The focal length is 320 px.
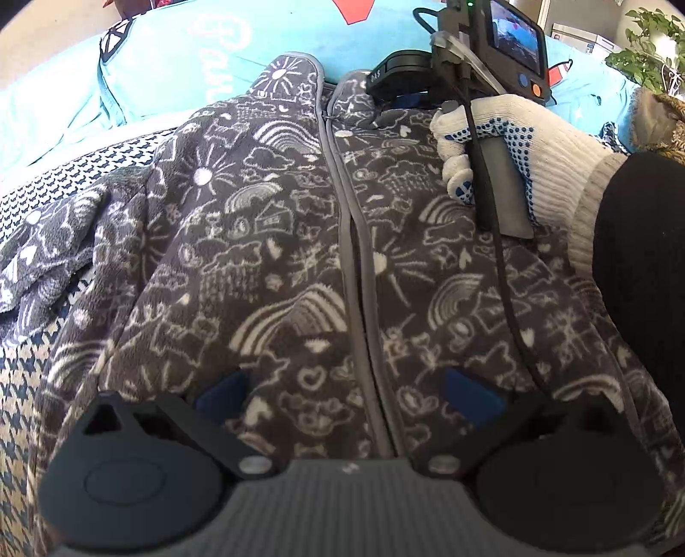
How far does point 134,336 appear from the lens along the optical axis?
0.448ft

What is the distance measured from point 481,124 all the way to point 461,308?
11.6 centimetres

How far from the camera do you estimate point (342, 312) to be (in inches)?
6.28

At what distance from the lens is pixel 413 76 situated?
0.186m

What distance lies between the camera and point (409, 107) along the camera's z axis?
0.880 ft

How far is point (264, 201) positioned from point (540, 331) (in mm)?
193

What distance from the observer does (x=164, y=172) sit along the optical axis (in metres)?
0.189

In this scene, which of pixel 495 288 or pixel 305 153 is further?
pixel 305 153

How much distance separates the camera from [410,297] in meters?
0.173

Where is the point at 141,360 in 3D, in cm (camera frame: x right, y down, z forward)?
(-9.9, 3.1, 12.6)

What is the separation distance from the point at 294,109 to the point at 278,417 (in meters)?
0.268

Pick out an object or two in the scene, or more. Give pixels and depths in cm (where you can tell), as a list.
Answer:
- houndstooth cover [64, 172]
- potted plant [651, 43]
- dark grey fleece jacket [300, 257]: 18.9 cm

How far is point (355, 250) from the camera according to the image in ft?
0.588

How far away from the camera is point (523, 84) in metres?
0.163

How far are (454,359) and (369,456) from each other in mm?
66

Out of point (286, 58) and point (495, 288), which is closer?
point (495, 288)

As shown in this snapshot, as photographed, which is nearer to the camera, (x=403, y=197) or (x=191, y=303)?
(x=191, y=303)

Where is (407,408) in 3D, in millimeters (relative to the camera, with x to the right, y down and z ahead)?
(26, 50, 135)
